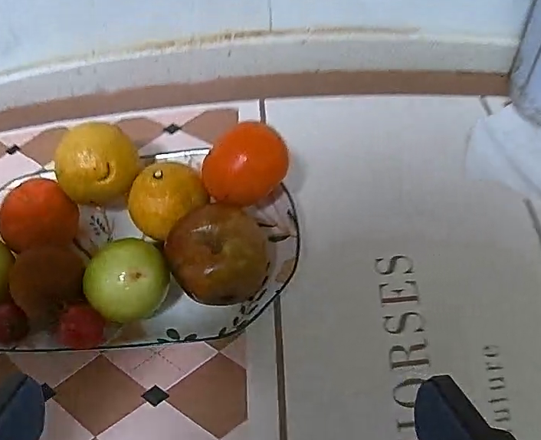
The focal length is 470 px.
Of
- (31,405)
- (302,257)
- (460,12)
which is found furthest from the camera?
(460,12)

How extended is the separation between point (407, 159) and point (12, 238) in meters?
0.33

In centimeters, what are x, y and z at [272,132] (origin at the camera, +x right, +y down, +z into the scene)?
(0.2, -5.8, 30.9)

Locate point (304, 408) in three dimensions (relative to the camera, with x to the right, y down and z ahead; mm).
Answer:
(23, 120, 286)

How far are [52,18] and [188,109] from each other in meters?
0.16

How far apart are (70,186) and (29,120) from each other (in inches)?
7.54

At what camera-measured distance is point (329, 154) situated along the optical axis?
40.2 centimetres

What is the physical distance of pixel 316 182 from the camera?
1.267ft

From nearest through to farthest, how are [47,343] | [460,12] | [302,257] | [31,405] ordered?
1. [31,405]
2. [47,343]
3. [302,257]
4. [460,12]

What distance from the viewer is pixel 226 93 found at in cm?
44.7

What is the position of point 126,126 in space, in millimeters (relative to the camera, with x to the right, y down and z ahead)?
(-136, -90, 429)

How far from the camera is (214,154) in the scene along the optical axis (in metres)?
0.31

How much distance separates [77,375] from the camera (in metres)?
0.30

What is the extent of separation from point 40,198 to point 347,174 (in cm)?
24.4

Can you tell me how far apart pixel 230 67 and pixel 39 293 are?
0.929ft

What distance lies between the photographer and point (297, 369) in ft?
0.99

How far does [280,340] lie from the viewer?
312mm

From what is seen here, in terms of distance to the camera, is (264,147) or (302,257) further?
(302,257)

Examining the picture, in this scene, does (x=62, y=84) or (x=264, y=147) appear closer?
(x=264, y=147)

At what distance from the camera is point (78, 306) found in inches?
10.86

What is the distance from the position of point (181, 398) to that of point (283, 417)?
68 mm

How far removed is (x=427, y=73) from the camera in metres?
0.46

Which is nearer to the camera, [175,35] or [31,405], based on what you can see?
[31,405]
